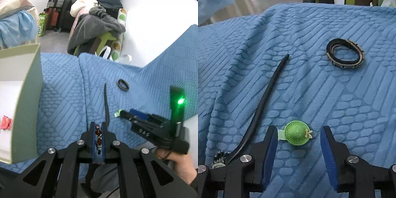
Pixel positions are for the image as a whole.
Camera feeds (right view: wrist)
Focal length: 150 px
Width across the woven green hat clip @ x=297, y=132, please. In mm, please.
25
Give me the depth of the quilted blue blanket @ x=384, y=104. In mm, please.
150
